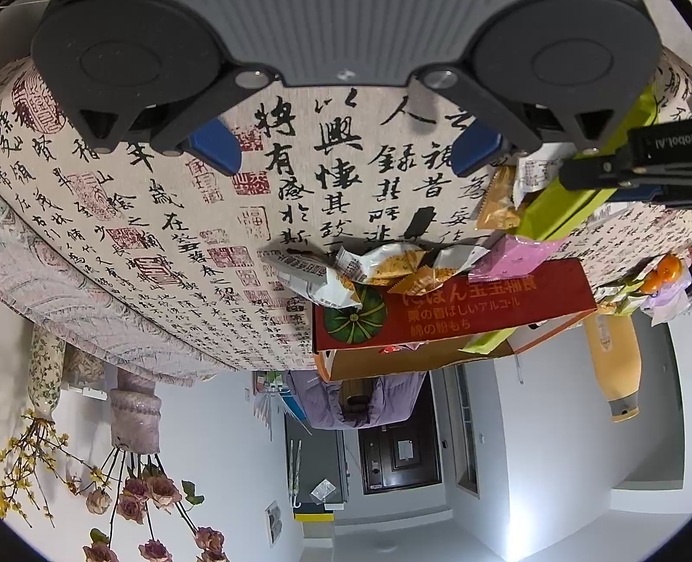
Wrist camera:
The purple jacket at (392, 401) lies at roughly 1225 mm from the camera.
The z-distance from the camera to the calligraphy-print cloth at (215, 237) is 230 mm.
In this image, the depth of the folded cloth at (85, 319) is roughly 360 mm.
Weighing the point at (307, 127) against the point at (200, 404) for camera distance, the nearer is the point at (307, 127).
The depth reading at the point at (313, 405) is 1210 mm.
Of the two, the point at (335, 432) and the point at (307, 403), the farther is the point at (335, 432).
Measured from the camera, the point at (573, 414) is 2204 mm away.
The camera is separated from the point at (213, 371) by 729 mm.
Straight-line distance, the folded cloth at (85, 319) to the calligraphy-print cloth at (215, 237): 340 mm.
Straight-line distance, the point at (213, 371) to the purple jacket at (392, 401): 797 mm.
